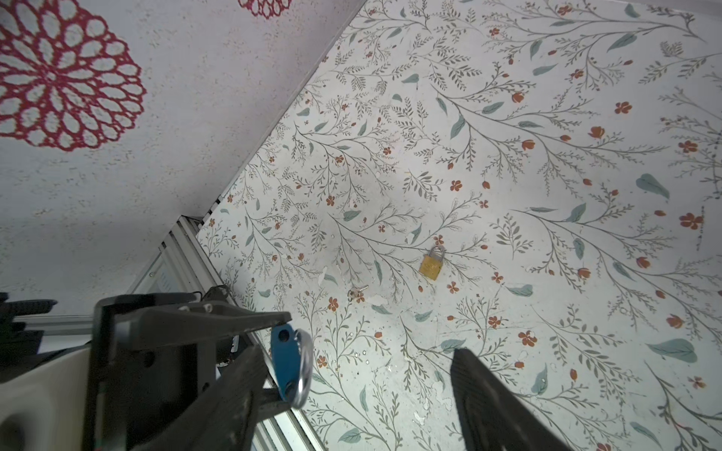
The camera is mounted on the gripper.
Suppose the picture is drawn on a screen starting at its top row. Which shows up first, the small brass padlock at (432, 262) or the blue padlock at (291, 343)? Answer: the small brass padlock
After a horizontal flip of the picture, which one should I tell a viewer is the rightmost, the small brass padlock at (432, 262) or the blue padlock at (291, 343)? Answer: the blue padlock
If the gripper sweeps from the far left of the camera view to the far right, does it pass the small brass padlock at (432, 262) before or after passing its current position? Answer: after
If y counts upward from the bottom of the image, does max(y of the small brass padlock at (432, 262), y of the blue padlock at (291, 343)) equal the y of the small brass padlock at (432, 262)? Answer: yes
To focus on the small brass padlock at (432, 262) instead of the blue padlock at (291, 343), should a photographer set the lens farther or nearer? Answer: farther
